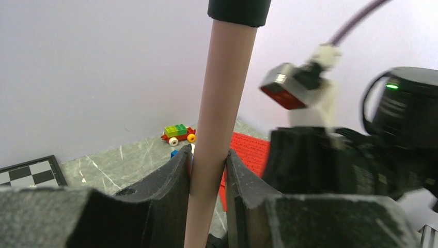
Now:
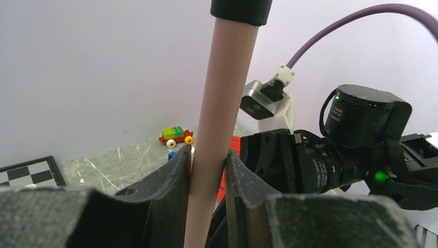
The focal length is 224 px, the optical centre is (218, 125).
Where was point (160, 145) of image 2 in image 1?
[162, 143]
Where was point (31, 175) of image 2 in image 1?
[33, 175]
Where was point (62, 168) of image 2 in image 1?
[63, 167]
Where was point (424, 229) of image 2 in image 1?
[433, 230]
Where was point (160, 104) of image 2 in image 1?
[162, 102]
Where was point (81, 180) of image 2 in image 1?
[83, 180]
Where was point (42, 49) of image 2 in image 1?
[40, 47]
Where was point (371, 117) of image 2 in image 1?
moved
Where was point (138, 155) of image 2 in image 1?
[140, 153]
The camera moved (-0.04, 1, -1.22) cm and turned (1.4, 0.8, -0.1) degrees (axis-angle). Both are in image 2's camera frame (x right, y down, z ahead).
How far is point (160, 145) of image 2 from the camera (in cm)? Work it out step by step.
Same point in image 1: (162, 143)
Lens distortion: small
With the camera's turn undone = (162, 143) rotated by (-1.4, -0.8, 0.1) degrees = (158, 148)
Shift in y = 148 - 145 = 3 px, too small to triangulate
Depth by eye ≈ 71.2 cm
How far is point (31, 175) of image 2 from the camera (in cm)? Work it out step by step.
Same point in image 1: (33, 175)
Lens distortion: small
With the camera's turn undone = (33, 175) rotated by (-1.4, -0.8, 0.1) degrees = (26, 181)
Shift in y = 181 - 175 = 6 px, too small to triangulate
Depth by eye ≈ 49.0 cm
